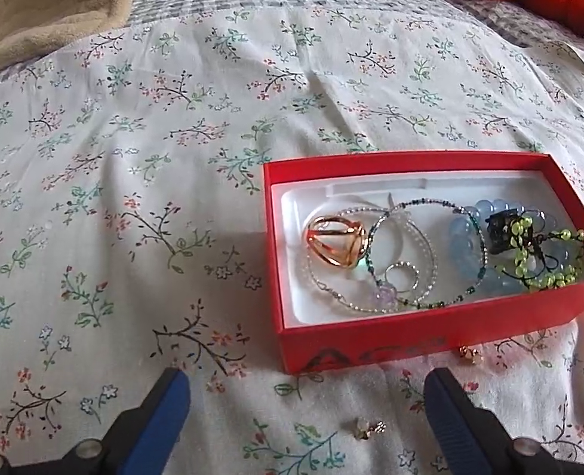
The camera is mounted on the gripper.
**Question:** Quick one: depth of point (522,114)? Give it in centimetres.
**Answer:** approximately 34 cm

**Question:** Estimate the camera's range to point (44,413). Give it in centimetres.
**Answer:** approximately 15 cm

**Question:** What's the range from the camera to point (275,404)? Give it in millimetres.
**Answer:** approximately 158 mm

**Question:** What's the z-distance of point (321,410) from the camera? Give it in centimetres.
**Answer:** approximately 16 cm

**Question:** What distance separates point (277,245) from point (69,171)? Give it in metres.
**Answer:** approximately 0.22 m

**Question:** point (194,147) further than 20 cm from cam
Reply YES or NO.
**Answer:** YES

